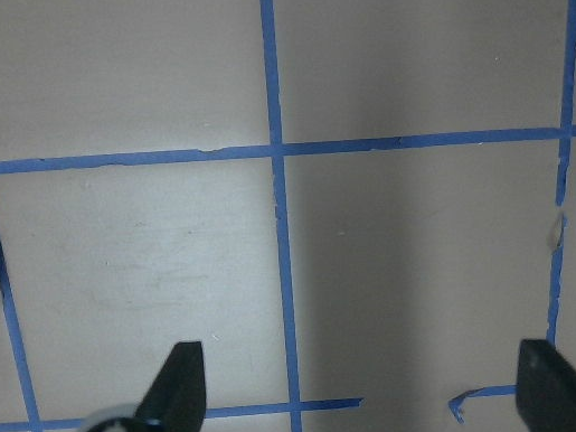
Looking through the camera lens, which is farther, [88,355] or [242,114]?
[88,355]

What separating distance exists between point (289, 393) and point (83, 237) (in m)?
0.225

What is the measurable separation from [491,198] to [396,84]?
0.125 meters

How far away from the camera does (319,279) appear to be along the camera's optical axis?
45.1 cm

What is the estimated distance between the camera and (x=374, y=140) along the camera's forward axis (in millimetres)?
423

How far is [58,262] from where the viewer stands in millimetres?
451

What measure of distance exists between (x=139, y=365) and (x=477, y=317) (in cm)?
30.4

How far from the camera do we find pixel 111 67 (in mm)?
414

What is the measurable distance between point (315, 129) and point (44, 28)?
21.8 cm

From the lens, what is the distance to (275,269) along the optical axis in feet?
1.476

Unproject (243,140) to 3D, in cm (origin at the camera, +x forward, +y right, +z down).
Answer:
(42.5, -3.6, -6.1)

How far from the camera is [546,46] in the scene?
0.403 m

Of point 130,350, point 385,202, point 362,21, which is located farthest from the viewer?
point 130,350

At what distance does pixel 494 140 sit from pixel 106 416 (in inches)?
16.55

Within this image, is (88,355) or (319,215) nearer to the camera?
(319,215)

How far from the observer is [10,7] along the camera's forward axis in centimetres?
40.5

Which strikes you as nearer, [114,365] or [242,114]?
[242,114]

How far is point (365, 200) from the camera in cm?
43.5

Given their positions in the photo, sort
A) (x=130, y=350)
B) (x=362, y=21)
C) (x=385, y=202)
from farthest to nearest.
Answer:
1. (x=130, y=350)
2. (x=385, y=202)
3. (x=362, y=21)

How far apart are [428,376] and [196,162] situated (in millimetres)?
282

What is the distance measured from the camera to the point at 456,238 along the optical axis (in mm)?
441

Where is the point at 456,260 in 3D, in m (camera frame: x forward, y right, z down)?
(0.445, 0.146, 0.038)

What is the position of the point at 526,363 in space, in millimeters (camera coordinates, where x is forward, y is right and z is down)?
(133, 63, 39)
